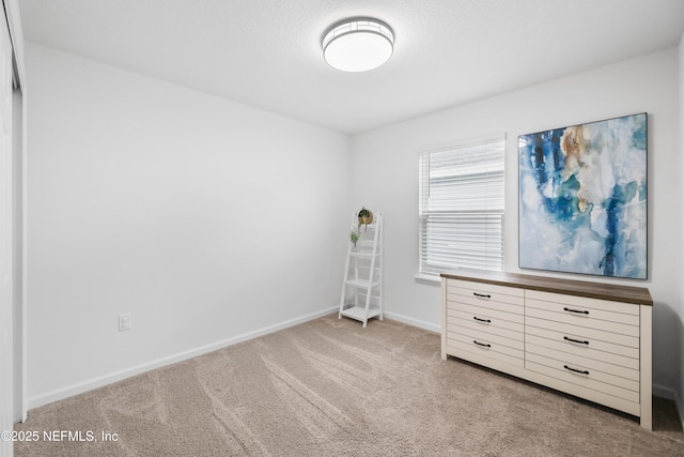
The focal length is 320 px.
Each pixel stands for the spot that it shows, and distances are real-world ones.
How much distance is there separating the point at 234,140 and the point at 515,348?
9.85 ft

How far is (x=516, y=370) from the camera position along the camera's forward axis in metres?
2.42

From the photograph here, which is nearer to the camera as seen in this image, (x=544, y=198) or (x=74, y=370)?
(x=74, y=370)

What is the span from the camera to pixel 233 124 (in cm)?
313

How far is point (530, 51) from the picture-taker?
2.23 metres

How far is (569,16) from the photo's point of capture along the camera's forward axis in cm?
185

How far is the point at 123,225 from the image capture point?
8.13 feet

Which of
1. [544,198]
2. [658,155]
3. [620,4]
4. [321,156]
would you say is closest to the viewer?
[620,4]

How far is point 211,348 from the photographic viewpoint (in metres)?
2.99

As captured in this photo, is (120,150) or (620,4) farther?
(120,150)

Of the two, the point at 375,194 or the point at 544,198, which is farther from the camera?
the point at 375,194

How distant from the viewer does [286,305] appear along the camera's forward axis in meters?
3.65

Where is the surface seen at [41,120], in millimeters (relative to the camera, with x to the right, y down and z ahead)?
(-1973, -708, 2131)

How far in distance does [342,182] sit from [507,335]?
2604 millimetres

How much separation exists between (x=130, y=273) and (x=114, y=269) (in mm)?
113

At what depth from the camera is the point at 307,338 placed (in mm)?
3301

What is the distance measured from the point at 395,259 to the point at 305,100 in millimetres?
2025

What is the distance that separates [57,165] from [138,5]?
1.20 meters

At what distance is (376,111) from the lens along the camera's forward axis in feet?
11.2

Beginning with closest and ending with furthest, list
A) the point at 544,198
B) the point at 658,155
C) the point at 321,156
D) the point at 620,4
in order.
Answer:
the point at 620,4 → the point at 658,155 → the point at 544,198 → the point at 321,156

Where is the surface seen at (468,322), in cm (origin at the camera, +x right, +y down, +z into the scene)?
(105, 78, 268)

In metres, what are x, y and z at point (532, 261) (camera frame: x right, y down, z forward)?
(1.63, 0.28, 2.78)

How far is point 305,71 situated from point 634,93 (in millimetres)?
2397
